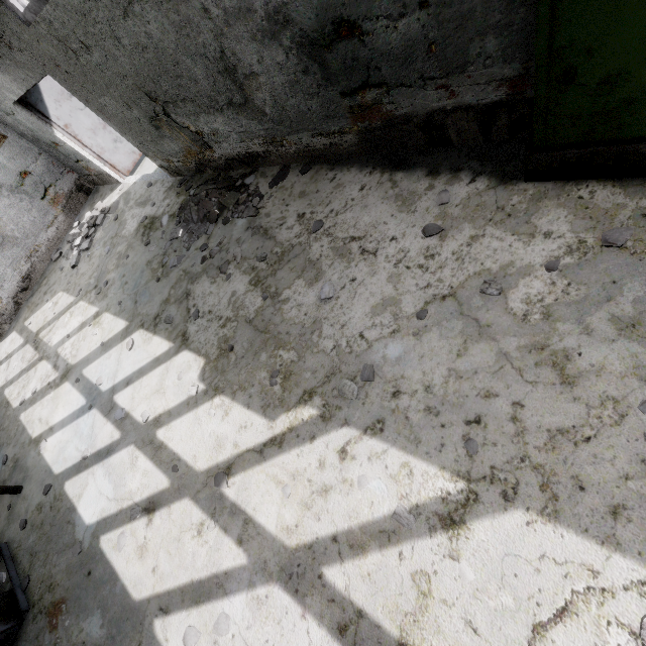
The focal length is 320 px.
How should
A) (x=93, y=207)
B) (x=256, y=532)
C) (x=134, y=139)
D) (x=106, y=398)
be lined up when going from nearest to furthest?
(x=256, y=532)
(x=106, y=398)
(x=134, y=139)
(x=93, y=207)

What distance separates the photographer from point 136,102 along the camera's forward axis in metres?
4.73

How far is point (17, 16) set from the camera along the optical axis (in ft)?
13.3

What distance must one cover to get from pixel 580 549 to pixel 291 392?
2331 mm

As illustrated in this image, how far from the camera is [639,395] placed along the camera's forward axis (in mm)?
1946

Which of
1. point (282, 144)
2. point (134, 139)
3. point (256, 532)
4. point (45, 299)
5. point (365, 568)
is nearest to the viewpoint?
point (365, 568)

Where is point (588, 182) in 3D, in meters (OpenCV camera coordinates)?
(2.09, -1.11, 2.54)

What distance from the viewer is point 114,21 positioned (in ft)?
11.6

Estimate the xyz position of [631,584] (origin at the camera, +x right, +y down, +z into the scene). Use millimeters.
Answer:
(1617, 1373, 1693)

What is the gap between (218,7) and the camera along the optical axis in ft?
9.61

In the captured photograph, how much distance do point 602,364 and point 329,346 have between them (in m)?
2.06

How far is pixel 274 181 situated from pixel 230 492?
4.05 metres

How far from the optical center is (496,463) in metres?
2.17

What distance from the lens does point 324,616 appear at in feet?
7.70

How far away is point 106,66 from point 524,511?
6519 mm

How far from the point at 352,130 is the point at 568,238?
248 cm

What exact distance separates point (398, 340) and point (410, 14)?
8.20 feet

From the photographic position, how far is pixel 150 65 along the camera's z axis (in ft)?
12.9

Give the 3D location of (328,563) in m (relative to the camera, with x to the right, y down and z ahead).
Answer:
(0.04, 1.83, 2.46)

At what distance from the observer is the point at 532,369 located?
227cm

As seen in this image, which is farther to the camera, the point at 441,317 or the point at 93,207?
the point at 93,207

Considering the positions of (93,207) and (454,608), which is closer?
(454,608)

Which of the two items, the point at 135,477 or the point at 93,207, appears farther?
the point at 93,207
